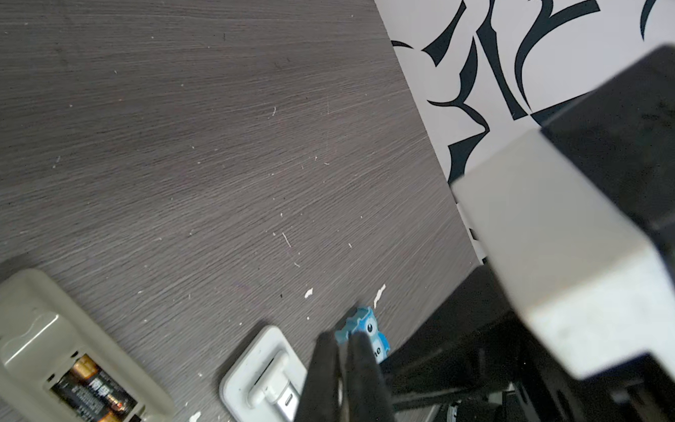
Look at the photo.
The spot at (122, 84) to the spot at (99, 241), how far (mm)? Approximately 121 millimeters.
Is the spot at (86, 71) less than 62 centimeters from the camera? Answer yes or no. Yes.
